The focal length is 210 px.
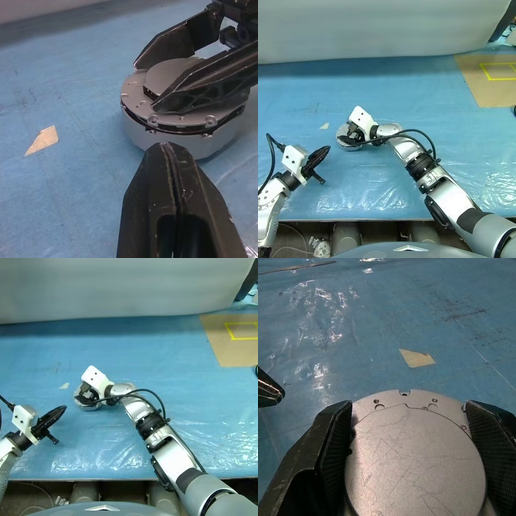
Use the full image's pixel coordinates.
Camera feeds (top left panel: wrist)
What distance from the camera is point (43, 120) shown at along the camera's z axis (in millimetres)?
212

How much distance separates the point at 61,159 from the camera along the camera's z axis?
172 millimetres

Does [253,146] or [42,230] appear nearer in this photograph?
[42,230]

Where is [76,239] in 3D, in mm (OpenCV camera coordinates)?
(-31, 65, 125)

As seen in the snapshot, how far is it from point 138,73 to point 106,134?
59 mm

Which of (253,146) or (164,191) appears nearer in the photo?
(164,191)

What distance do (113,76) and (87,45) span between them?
0.114 metres

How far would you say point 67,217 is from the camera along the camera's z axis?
0.445ft

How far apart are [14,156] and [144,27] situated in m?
0.316

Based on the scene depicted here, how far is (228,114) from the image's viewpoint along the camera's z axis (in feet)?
0.436

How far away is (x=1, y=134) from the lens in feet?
0.667

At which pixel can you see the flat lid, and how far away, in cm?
(174, 70), 16.0 cm

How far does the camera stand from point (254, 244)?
11.0 centimetres

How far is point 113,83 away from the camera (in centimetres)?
25.1

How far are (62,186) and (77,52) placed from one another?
0.235 m

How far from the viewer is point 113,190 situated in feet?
0.477

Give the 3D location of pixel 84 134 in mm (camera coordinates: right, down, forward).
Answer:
(-39, 5, 192)

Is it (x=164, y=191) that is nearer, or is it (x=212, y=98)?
(x=164, y=191)
